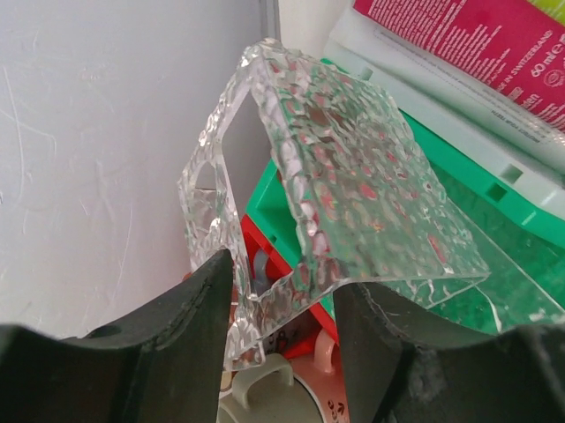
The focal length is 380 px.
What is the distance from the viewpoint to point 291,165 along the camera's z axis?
118 millimetres

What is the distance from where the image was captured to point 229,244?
155 mm

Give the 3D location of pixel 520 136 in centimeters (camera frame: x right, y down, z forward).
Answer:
(11.4, -3.6, 18.0)

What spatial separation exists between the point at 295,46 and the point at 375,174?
0.803ft

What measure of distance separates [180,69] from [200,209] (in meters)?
0.223

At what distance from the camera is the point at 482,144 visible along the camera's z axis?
164mm

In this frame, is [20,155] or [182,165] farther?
[182,165]

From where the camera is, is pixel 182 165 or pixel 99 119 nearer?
pixel 99 119

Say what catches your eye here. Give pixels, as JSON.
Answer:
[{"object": "clear cup", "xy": [351, 167]}]

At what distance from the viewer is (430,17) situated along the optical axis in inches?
6.56

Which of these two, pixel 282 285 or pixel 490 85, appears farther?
pixel 490 85

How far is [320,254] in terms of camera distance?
0.103 metres

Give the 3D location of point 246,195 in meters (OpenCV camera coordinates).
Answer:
(-0.037, -0.017, 0.398)

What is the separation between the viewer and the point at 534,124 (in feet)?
0.561

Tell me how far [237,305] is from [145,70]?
271 millimetres

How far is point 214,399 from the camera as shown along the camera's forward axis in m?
0.101

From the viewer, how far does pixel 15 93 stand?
265mm

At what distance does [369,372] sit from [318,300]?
0.030 metres
